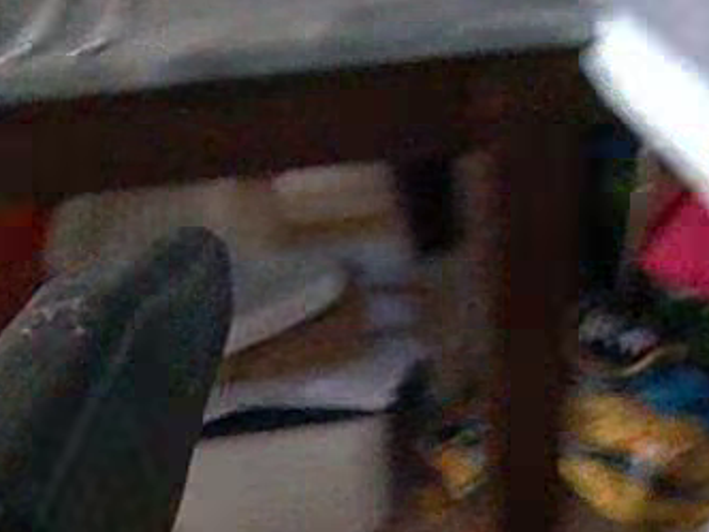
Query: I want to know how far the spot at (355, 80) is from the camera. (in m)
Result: 0.491
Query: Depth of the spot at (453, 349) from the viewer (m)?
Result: 0.951
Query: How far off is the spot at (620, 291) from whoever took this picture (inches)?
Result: 40.0
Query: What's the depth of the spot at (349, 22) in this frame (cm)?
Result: 49.9
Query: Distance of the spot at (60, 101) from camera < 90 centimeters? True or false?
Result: true
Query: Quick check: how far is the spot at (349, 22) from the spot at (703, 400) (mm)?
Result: 590
